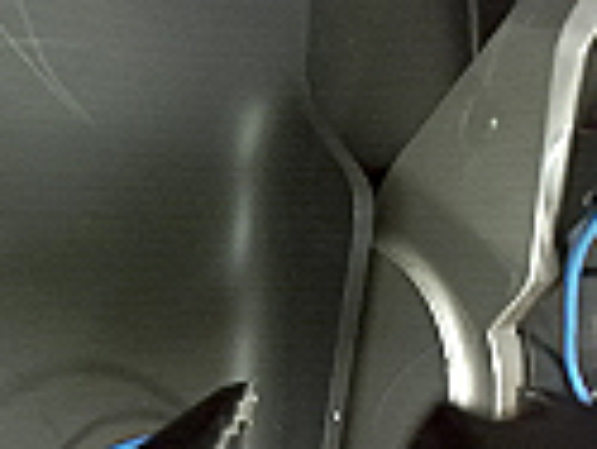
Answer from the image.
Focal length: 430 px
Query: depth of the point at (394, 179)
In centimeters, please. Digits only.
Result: 18.0
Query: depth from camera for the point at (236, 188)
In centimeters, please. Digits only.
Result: 18.1
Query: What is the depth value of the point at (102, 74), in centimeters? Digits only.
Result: 15.2
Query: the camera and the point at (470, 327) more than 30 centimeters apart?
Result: no
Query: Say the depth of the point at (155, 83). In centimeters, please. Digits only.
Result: 16.2
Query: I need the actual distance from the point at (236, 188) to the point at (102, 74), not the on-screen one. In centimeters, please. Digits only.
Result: 6.4
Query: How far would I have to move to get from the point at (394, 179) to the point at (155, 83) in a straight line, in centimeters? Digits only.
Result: 10.1
